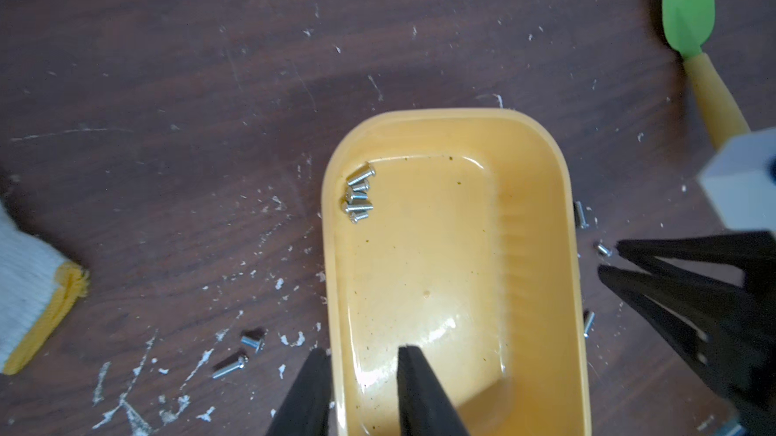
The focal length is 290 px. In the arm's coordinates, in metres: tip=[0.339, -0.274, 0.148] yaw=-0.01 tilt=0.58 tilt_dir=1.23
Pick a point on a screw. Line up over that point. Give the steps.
Screw: at (239, 363)
Going straight down, the gripper lands at: (334, 304)
Offset right in the picture ≈ -0.060 m
Offset up in the picture ≈ -0.052 m
Picture right, in the arm's axes = (cos(yaw), sin(yaw)) = (cos(-0.01), sin(-0.01)) = (1.000, -0.010)
Picture up, in the arm's axes = (-sin(yaw), cos(yaw)) = (0.010, 1.000)
Move = offset right · picture right + offset up · picture up = -0.060 · (1.000, -0.010) + (-0.052) · (0.010, 1.000) = (-0.061, -0.051) m
Goal = tip + move = (0.339, -0.274) + (-0.061, -0.051) = (0.278, -0.325) m
Length of the move = √((-0.061)² + (-0.051)²) = 0.080 m
Lined up before the move (within 0.02 m)? 0.080 ≥ 0.02, so no
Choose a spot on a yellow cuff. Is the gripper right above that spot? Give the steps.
Yellow cuff: at (70, 276)
Going straight down, the gripper lands at: (334, 304)
Offset right in the picture ≈ -0.160 m
Offset up in the picture ≈ 0.010 m
Picture right, in the arm's axes = (cos(yaw), sin(yaw)) = (cos(-0.01), sin(-0.01)) = (1.000, -0.010)
Picture up, in the arm's axes = (-sin(yaw), cos(yaw)) = (0.010, 1.000)
Move = offset right · picture right + offset up · picture up = -0.160 · (1.000, -0.010) + 0.010 · (0.010, 1.000) = (-0.160, 0.012) m
Goal = tip + move = (0.339, -0.274) + (-0.160, 0.012) = (0.179, -0.262) m
Length of the move = √((-0.160)² + 0.012²) = 0.160 m
Lined up (within 0.02 m)? 0.160 ≥ 0.02, so no
